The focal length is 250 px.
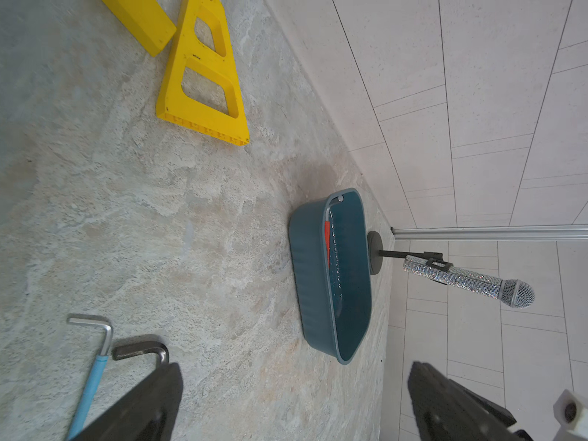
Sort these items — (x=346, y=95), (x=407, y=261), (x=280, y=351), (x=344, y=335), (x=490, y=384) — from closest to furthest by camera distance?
(x=280, y=351) → (x=344, y=335) → (x=346, y=95) → (x=407, y=261) → (x=490, y=384)

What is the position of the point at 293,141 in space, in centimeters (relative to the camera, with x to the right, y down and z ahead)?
(-0.1, -11.0, 37.8)

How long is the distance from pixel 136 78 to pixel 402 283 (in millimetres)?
873

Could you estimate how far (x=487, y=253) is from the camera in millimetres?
756

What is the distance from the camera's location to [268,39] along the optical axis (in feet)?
1.107

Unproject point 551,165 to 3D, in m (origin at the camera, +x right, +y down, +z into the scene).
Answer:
(0.527, -0.104, 0.502)

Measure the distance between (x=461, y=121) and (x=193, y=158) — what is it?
0.478m

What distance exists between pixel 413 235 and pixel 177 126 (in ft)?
2.797

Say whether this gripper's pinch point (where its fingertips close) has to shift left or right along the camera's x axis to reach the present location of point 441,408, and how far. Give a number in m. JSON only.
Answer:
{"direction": "right", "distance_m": 0.042}

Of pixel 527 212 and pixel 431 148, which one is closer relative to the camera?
pixel 431 148

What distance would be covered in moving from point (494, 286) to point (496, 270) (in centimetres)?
36.1

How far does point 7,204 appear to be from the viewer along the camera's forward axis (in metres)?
0.141

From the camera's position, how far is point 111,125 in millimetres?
185

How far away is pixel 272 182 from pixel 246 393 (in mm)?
241

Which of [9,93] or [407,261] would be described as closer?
[9,93]

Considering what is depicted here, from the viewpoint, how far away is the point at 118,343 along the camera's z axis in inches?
7.11

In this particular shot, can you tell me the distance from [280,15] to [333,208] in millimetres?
284

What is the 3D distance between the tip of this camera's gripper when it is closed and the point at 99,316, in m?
0.159

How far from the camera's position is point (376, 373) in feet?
2.240

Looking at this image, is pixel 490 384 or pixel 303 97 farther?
pixel 490 384

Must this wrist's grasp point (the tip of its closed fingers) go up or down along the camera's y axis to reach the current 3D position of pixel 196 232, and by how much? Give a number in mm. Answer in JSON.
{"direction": "up", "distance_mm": 43}

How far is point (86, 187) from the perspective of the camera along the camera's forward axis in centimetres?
17.1

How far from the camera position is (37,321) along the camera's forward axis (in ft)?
0.483

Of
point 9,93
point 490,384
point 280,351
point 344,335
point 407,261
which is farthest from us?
point 490,384

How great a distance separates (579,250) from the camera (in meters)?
0.654

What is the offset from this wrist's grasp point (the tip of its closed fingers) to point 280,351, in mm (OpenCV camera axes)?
(-20, 115, 239)

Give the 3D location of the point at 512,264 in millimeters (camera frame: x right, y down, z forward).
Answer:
(645, 123, 714)
